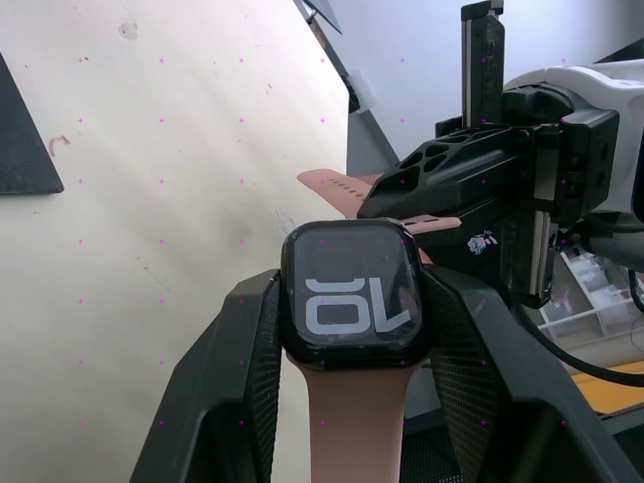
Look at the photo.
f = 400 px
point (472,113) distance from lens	0.138 m
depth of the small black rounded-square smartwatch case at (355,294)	0.088 m
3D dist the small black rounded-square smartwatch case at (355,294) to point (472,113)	0.087 m
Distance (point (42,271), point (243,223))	0.093 m
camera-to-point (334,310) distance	0.086 m
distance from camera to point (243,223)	0.192 m
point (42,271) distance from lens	0.109 m
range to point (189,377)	0.062 m
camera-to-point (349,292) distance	0.088 m
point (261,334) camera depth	0.071 m
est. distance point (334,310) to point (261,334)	0.020 m
